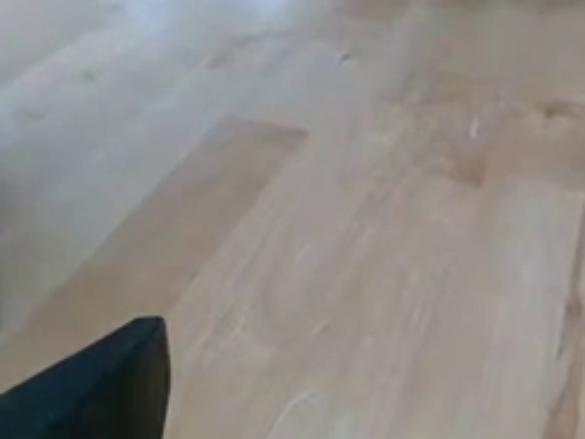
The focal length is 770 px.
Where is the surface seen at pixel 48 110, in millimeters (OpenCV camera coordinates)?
(-135, -61, 435)

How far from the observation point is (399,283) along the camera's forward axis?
30.3 cm

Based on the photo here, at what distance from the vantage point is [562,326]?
27.9 cm

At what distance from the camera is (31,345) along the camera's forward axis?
284 millimetres

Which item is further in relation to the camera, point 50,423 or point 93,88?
point 93,88

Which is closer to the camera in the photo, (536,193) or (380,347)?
(380,347)

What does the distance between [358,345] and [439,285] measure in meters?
0.046

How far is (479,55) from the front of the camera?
47.4cm

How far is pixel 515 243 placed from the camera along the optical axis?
1.049 feet

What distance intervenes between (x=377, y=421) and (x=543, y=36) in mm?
339

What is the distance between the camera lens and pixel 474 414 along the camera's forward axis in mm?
248

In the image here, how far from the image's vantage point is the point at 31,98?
0.447 m

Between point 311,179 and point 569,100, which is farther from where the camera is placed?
point 569,100

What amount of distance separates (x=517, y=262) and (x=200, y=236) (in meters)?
0.134

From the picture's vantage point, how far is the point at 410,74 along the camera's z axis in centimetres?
45.5

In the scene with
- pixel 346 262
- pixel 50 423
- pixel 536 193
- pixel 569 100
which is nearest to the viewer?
pixel 50 423

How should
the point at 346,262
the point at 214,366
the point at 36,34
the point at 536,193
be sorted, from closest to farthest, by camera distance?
the point at 214,366 < the point at 346,262 < the point at 536,193 < the point at 36,34

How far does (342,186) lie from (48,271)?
0.135 m

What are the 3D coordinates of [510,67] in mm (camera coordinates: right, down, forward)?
(134, -93, 460)

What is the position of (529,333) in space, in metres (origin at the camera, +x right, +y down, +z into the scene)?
(0.087, 0.042, 0.277)

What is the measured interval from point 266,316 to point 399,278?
2.20 inches

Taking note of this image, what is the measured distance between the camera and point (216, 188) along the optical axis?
363 millimetres

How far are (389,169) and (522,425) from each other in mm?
159
